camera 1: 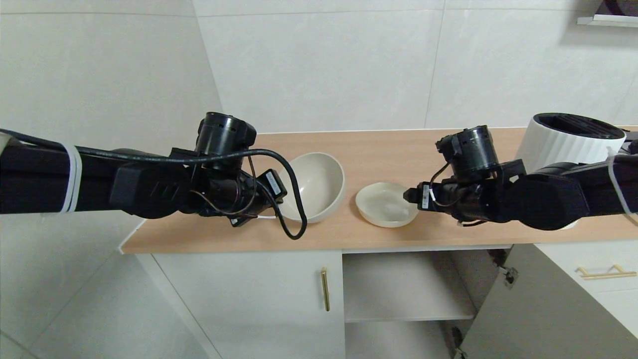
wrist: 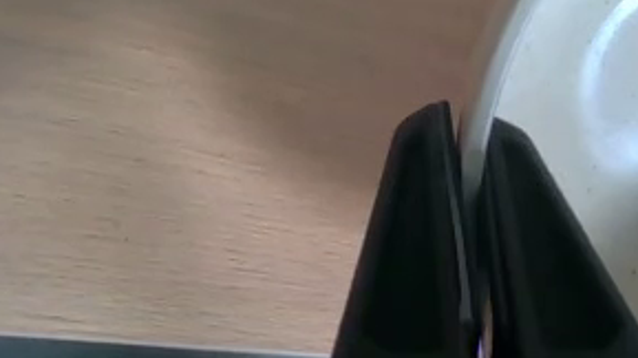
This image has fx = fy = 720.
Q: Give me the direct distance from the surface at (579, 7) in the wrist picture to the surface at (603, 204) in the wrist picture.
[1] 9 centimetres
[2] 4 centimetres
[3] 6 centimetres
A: [2] 4 centimetres
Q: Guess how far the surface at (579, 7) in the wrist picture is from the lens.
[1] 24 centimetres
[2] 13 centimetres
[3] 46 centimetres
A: [2] 13 centimetres
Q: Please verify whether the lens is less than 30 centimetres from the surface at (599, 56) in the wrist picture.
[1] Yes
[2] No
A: [1] Yes
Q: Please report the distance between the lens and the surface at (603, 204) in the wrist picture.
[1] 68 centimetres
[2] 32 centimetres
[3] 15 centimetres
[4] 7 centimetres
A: [3] 15 centimetres
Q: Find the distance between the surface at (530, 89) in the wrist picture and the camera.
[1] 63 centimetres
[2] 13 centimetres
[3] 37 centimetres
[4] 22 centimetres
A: [2] 13 centimetres
